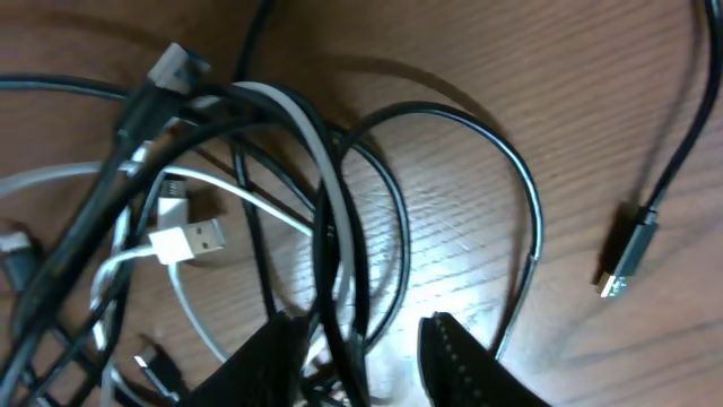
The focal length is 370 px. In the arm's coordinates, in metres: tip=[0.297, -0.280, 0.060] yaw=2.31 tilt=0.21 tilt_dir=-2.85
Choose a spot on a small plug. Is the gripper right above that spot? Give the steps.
Small plug: pixel (636, 226)
Spot straight below the gripper: (359, 322)
Gap right in the picture ≈ 0.129 m
Gap up in the picture ≈ 0.007 m
Picture right, in the arm's axes = (cos(yaw), sin(yaw)) = (cos(2.31), sin(2.31)) = (-0.674, 0.739)
Picture up, in the arm's axes = (-sin(yaw), cos(yaw)) = (-0.739, -0.674)
Move = gap right * picture right + gap up * picture up = 0.129 * (-0.674, 0.739) + 0.007 * (-0.739, -0.674) = (-0.092, 0.091) m
New position = tip + move = (0.297, -0.280) + (-0.092, 0.091) = (0.205, -0.189) m
Length of the move = sqrt((-0.092)^2 + 0.091^2) = 0.129 m
Lined up (within 0.02 m)? 0.129 >= 0.02, so no
